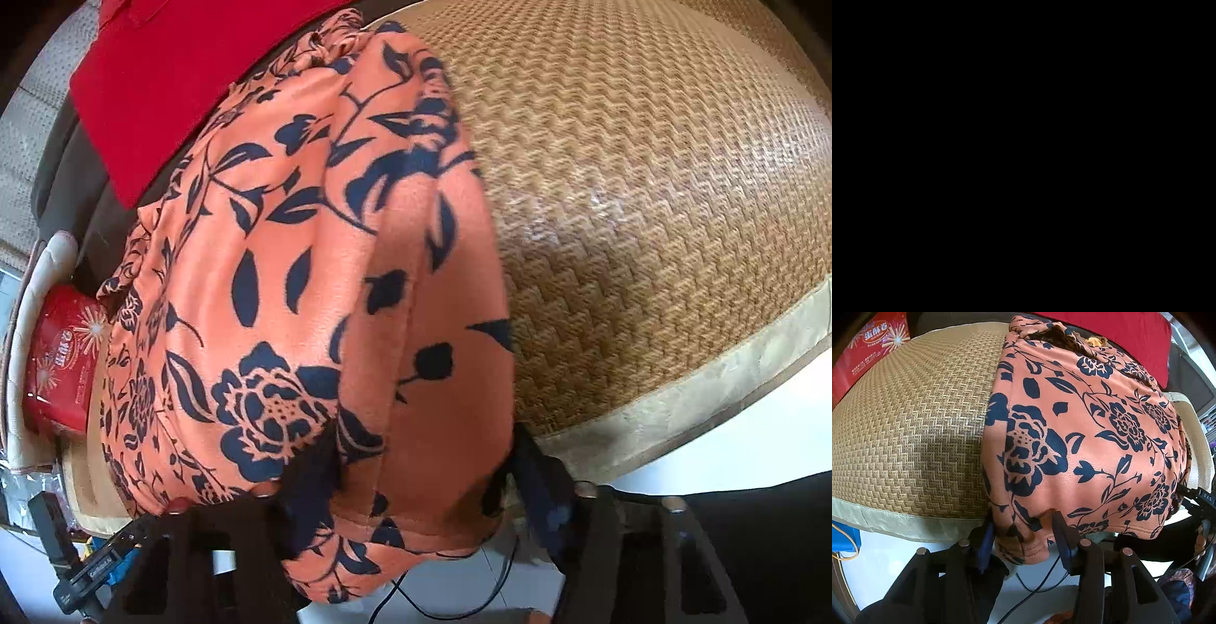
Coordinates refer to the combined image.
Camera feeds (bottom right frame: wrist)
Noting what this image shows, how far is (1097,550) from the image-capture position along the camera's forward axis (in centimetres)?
6.4

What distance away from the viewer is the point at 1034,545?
0.361 ft

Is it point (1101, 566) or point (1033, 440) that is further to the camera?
point (1033, 440)

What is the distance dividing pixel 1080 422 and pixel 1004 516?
0.096 meters

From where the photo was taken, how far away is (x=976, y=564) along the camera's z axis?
0.198 ft

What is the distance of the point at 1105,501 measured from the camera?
119mm

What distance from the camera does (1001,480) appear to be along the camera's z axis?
9.4cm

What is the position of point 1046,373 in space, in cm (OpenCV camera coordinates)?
(2.5, -10.6, 12.5)

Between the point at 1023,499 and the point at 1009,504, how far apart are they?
0.012 metres

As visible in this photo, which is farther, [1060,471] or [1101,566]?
[1060,471]

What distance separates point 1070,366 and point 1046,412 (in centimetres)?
11.2

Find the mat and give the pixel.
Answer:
(916, 420)

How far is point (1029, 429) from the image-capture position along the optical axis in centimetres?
10.0

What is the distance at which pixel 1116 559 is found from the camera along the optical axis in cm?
6.0

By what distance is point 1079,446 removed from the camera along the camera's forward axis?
107 millimetres

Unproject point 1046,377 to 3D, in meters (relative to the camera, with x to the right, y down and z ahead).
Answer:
(0.023, -0.097, 0.121)

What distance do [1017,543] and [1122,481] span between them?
0.349 ft
